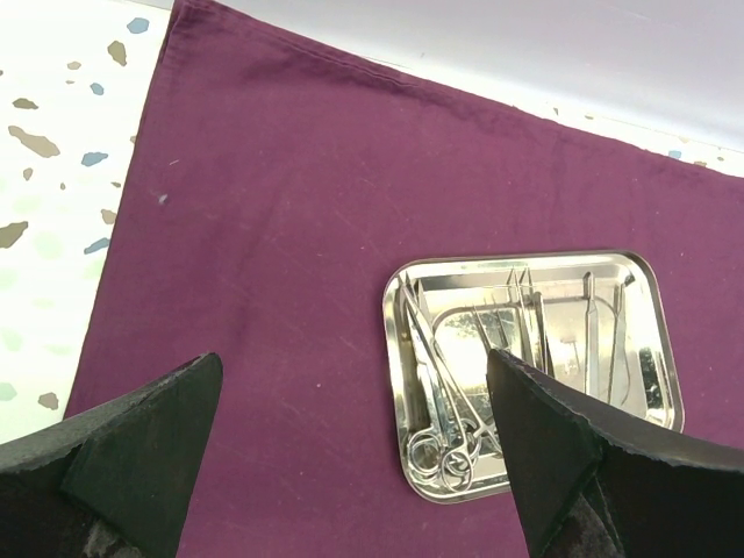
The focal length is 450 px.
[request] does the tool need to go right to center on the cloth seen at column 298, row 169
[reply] No
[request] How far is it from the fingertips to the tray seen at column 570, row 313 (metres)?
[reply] 0.269
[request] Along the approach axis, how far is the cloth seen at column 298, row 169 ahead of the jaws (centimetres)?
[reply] 19.5
